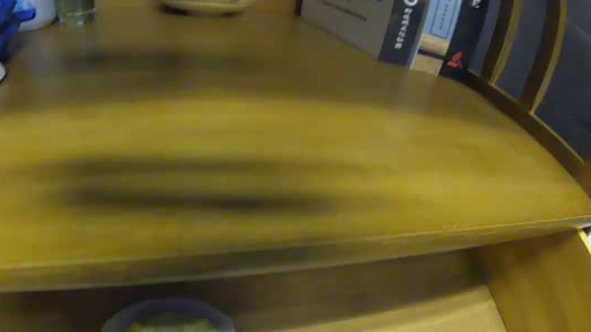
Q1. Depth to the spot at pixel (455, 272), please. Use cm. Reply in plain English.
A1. Around 24.4 centimetres.

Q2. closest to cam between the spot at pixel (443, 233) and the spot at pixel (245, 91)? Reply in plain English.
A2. The spot at pixel (443, 233) is closer to the camera.

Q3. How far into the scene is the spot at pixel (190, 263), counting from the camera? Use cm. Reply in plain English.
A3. Approximately 9.1 centimetres.

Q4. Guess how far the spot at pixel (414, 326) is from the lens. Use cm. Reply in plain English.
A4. It's roughly 19.9 centimetres from the lens.

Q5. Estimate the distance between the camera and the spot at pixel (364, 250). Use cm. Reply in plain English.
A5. Around 11.4 centimetres.

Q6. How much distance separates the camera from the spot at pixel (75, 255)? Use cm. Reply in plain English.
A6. Roughly 7.9 centimetres.

